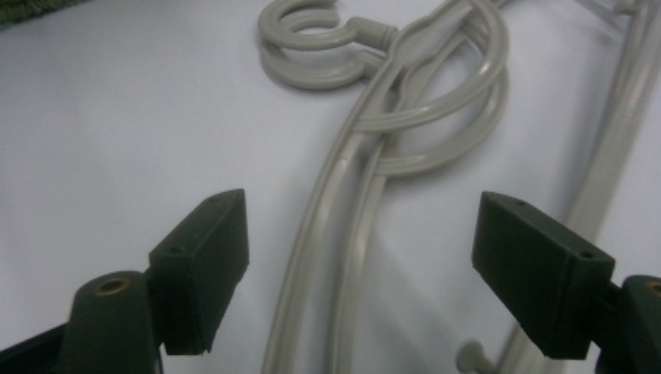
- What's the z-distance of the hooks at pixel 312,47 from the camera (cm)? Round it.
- 18 cm.
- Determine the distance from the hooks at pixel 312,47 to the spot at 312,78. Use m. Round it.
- 0.02 m.
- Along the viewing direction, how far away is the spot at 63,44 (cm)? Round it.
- 18 cm.
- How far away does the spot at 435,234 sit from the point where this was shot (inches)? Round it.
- 6 in.
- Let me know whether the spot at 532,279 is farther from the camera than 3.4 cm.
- Yes.
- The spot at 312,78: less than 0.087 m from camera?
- No.
